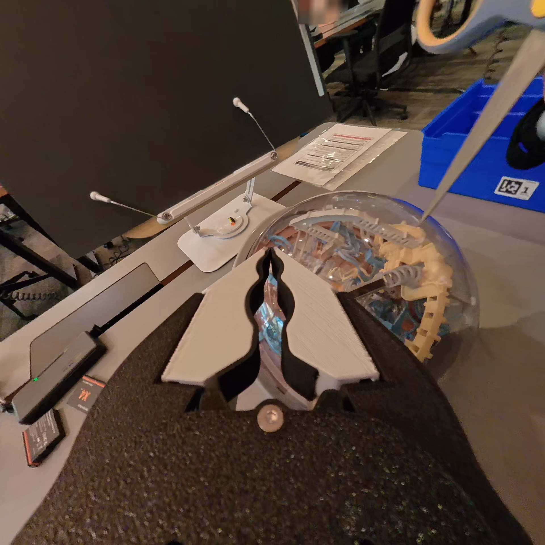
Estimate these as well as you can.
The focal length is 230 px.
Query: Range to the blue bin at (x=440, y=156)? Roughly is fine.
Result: Approximately 37 cm
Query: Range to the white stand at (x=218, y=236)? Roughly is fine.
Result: Approximately 49 cm
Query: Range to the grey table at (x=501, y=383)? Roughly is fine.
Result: Approximately 23 cm
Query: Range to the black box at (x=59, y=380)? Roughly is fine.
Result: Approximately 34 cm
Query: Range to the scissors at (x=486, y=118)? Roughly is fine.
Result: Approximately 11 cm
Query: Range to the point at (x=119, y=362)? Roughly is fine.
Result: Approximately 36 cm
